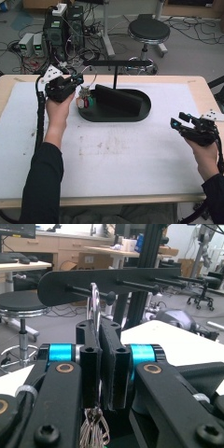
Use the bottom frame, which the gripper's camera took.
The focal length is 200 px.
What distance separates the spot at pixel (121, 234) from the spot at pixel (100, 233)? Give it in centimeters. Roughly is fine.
88 cm.
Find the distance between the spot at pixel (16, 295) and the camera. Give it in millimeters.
1068 mm.
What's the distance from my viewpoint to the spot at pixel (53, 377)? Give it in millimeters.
67 mm.
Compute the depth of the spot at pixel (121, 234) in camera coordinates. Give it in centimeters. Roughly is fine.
260 cm.
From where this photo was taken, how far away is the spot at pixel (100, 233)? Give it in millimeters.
3324 mm.
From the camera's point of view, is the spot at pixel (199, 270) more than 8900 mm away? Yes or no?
No.
